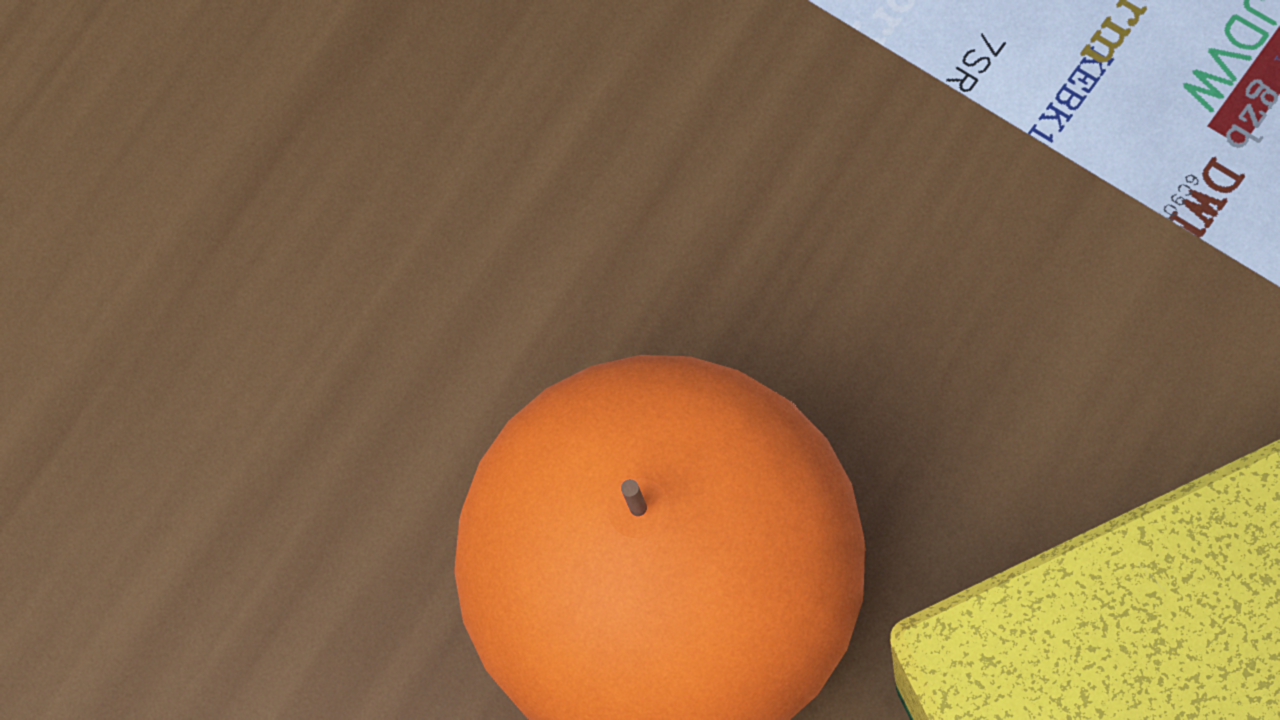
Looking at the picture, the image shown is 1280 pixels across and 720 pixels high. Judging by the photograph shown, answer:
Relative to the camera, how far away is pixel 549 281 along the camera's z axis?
0.45m

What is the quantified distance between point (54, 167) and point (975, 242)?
162 mm

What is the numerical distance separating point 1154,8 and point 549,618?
160 mm

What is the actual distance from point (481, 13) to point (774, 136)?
58 mm

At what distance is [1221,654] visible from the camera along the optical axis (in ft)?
1.25

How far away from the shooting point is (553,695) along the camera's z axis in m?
0.38

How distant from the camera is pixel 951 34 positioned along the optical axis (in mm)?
457

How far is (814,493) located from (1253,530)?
64 millimetres

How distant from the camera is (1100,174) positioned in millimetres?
445

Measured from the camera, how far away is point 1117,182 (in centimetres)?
44.5

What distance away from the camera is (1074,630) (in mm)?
383

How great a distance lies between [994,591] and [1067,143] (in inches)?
3.77

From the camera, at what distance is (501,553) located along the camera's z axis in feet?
1.26

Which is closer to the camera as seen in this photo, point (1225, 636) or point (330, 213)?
point (1225, 636)

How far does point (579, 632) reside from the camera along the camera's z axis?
0.38 m

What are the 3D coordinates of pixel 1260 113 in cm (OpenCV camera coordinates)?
(10.4, -4.1, 44.6)

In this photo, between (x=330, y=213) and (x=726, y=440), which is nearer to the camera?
(x=726, y=440)

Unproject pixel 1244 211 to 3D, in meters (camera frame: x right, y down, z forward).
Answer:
(0.100, -0.025, 0.440)

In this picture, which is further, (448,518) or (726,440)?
(448,518)

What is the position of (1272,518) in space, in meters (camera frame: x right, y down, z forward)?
(0.092, 0.023, 0.385)
